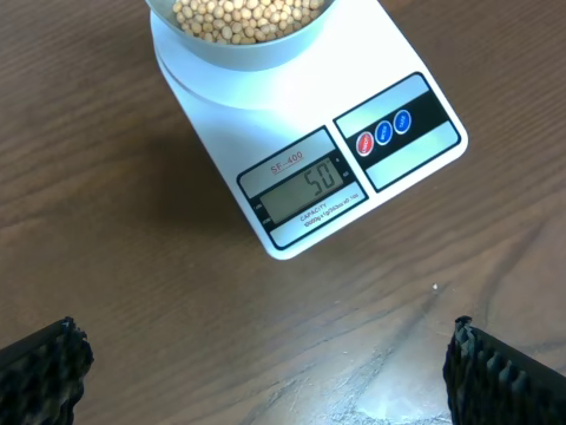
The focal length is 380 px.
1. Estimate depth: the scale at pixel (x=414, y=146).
Roughly 25.0 cm
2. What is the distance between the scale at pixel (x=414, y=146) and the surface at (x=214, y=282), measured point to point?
Roughly 15.8 cm
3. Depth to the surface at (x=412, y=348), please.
Roughly 24.4 cm
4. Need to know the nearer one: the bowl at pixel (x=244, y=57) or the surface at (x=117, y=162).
The bowl at pixel (x=244, y=57)
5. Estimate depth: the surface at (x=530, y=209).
Roughly 25.9 cm
